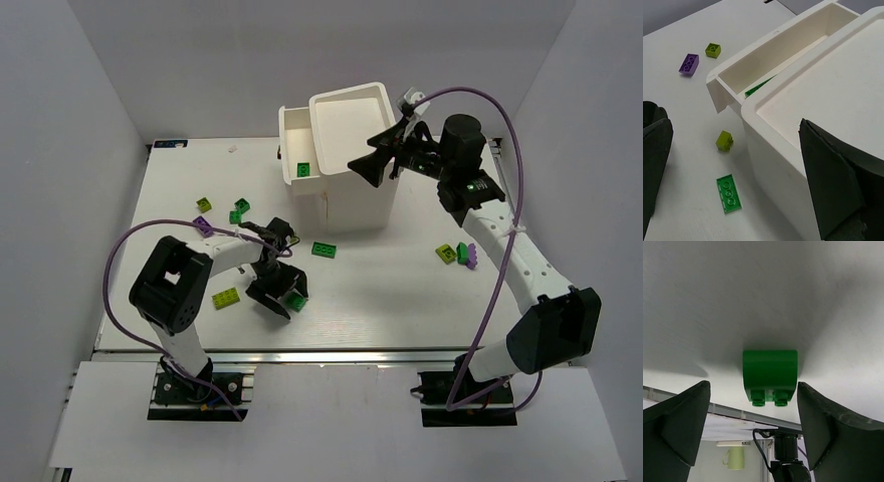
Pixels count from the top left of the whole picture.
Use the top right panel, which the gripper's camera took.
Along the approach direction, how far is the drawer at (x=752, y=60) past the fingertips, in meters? The forward distance from the fingertips along the approach axis to the drawer at (x=752, y=60) is 0.194 meters.
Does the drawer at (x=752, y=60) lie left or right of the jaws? In the photo, the drawer at (x=752, y=60) is found to the right of the gripper.
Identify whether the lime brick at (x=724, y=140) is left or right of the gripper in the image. Horizontally, the lime brick at (x=724, y=140) is offset from the gripper to the left.
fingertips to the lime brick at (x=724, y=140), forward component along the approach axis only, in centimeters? Counting only the direction the gripper points, the lime brick at (x=724, y=140) is ahead of the jaw tips by 16.4 centimeters.
